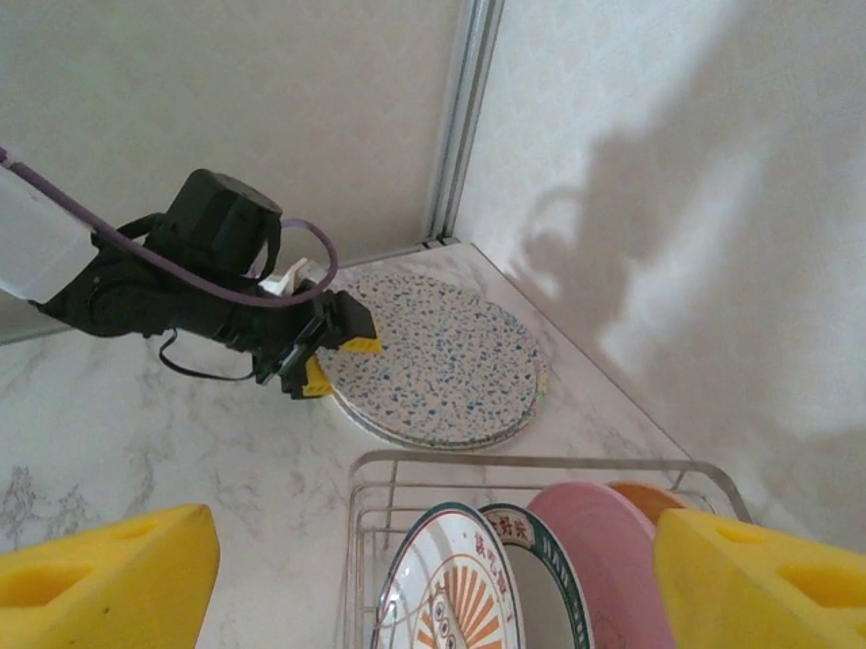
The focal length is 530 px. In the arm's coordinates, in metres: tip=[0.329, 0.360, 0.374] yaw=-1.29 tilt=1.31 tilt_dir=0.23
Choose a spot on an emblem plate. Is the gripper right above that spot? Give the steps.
Emblem plate: pixel (440, 595)
Going straight down, the gripper lands: below the picture
Offset right in the picture ≈ 0.051 m
Offset up in the picture ≈ 0.104 m
Picture right, in the arm's axes = (cos(yaw), sin(yaw)) = (cos(-1.29), sin(-1.29)) = (0.277, -0.961)
Picture up, in the arm's axes = (-sin(yaw), cos(yaw)) = (0.961, 0.277)
Move = offset right * picture right + offset up * picture up = 0.051 * (0.277, -0.961) + 0.104 * (0.961, 0.277) = (0.114, -0.020) m
New position = tip + move = (0.329, 0.360) + (0.114, -0.020) = (0.443, 0.340) m
Distance to move = sqrt(0.114^2 + (-0.020)^2) = 0.116 m
Lined up (within 0.02 m)? 0.116 >= 0.02, so no
